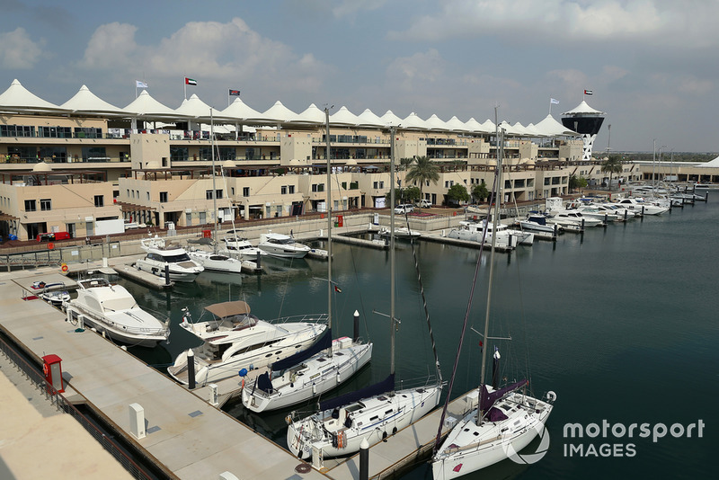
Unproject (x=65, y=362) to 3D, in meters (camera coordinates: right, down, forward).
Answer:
(-14.75, 6.15, 26.47)

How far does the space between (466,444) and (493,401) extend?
2.46 metres

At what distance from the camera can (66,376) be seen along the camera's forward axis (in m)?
24.6

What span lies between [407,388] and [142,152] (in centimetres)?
5989

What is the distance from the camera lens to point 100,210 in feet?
187

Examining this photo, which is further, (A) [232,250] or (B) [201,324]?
(A) [232,250]

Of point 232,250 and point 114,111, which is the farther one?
point 114,111

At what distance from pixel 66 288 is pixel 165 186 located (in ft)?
77.4

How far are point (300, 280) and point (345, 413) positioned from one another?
2906 cm

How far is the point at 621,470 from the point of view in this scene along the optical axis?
21.3 meters

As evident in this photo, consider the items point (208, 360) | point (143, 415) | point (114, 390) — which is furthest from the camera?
point (208, 360)

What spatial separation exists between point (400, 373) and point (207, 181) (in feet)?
152

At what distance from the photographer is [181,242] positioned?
57.8 meters

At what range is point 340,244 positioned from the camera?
222 feet

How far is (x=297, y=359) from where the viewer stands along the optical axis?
86.7ft

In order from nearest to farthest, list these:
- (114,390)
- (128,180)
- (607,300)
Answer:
(114,390)
(607,300)
(128,180)

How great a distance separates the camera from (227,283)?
4903cm

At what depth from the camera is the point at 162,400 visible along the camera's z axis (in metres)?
22.9

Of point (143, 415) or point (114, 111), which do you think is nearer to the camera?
point (143, 415)

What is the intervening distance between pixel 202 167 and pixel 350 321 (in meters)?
49.7

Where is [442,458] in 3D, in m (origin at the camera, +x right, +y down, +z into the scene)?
(3.08, 8.12, 19.59)

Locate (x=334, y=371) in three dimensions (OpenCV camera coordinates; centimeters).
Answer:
(-126, 671, 2694)

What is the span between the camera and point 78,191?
56.0 meters
